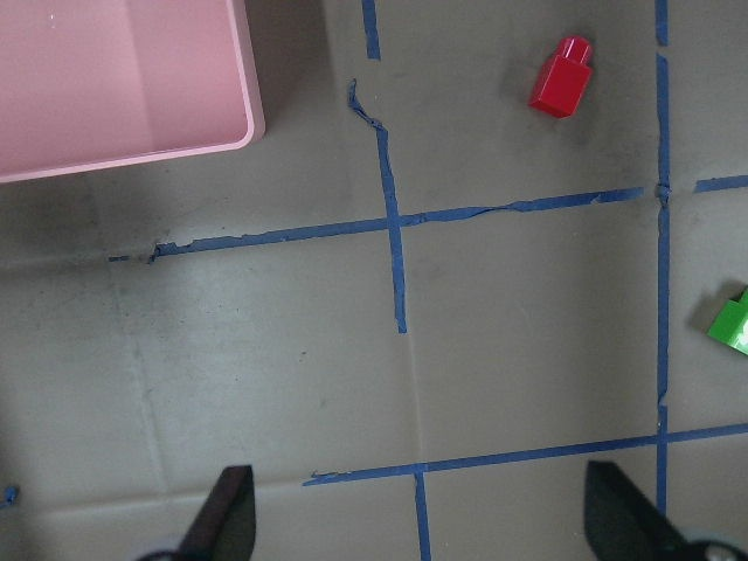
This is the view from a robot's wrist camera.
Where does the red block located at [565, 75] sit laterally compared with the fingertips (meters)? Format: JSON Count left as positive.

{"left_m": -0.134}

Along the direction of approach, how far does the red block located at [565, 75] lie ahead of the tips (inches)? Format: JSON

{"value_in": 11.2}

